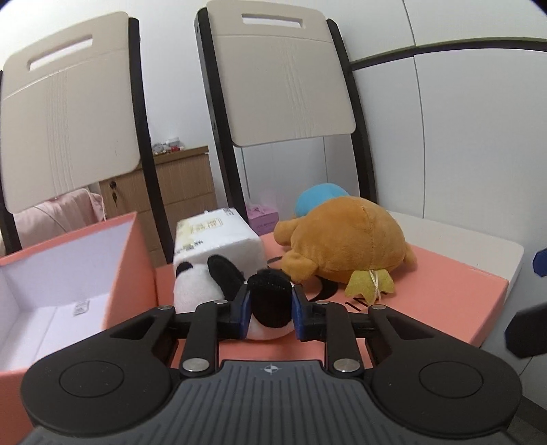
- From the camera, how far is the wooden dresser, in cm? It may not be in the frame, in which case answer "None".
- ~84.5 cm.
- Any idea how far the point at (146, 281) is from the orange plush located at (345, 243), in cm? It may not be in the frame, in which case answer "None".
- ~19.2 cm.
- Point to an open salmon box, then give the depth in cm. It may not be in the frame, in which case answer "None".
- (68, 274), 31.4 cm
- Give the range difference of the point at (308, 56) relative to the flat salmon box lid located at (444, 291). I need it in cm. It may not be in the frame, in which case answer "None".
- ~25.8 cm.
